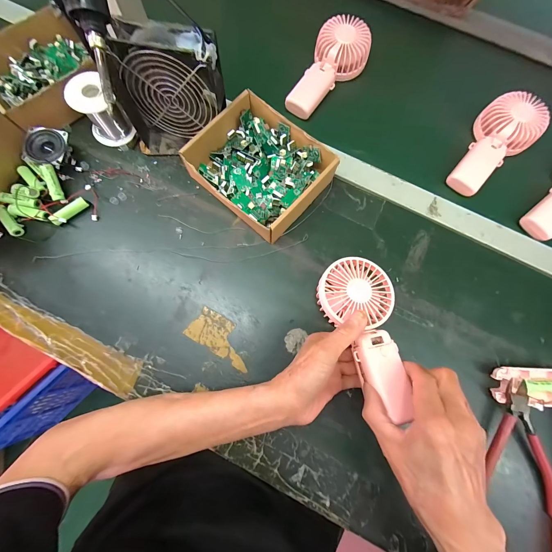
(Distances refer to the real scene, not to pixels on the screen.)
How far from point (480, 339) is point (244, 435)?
0.32 metres

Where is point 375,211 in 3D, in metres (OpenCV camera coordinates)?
(0.146, -0.094, 0.373)

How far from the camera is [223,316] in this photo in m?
0.34

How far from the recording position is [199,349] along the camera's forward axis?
32.5 centimetres

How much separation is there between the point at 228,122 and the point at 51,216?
272mm

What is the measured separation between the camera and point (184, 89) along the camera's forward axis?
0.31 meters

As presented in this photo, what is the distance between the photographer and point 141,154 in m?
0.38

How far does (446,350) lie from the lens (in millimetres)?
333

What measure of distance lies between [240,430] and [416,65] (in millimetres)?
856

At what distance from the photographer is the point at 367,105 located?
2.290 feet

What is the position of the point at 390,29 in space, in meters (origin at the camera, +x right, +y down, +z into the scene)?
(0.267, -0.576, 0.596)

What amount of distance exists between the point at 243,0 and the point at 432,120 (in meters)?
0.54

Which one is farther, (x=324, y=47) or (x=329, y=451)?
(x=324, y=47)

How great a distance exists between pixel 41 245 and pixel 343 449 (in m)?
0.47

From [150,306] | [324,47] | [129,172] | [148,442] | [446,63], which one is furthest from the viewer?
[446,63]

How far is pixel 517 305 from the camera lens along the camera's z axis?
34.8 cm

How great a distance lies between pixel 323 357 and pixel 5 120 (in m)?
0.49

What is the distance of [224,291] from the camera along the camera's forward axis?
0.34 meters

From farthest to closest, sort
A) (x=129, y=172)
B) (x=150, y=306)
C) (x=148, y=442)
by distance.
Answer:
(x=129, y=172)
(x=150, y=306)
(x=148, y=442)

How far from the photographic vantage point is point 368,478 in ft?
0.97

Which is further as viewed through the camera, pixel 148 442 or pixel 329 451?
pixel 329 451

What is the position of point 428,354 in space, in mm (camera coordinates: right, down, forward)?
(200, 103, 335)

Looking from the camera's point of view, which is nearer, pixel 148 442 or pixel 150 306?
pixel 148 442
